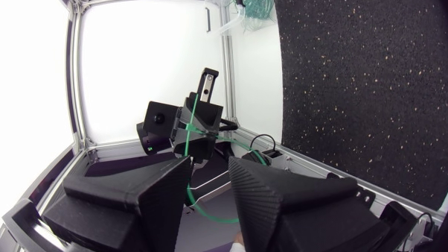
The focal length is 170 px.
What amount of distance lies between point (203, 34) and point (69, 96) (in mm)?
703

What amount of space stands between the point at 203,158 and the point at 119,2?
833 millimetres

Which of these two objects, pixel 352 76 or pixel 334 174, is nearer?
pixel 352 76

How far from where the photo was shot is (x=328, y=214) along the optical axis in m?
0.037

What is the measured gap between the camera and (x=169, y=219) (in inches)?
2.58

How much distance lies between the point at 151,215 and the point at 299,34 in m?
0.527

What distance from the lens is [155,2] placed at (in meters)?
0.600

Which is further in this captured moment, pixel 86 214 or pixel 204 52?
pixel 204 52

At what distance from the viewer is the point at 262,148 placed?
644mm

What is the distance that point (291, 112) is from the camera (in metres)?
0.512

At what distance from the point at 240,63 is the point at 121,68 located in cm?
54.9

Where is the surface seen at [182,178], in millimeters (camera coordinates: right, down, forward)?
(-21, 28, 85)

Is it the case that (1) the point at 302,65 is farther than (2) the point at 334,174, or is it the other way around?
(1) the point at 302,65

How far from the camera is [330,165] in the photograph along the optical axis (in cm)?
39.6

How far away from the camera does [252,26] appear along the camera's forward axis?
545 mm

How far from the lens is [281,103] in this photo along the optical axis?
22.33 inches

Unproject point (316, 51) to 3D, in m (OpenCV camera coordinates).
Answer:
(0.253, -0.196, 0.376)
